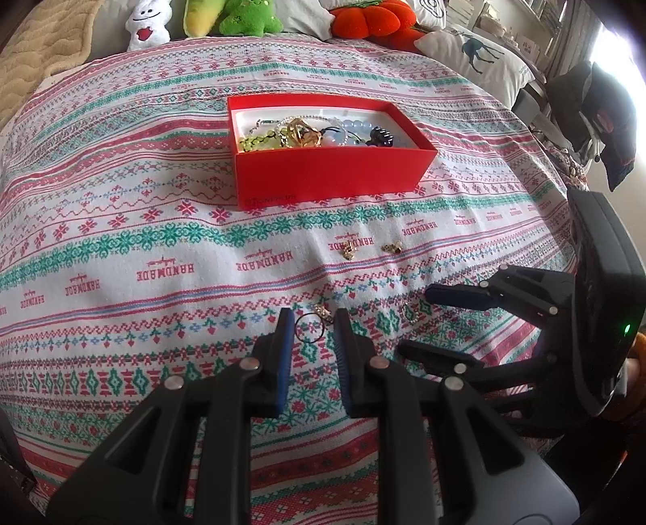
depth at pixel column 207, row 331: 13.0 cm
pixel column 413, row 250 depth value: 19.6 cm
pixel column 119, row 388 depth value: 9.7 cm
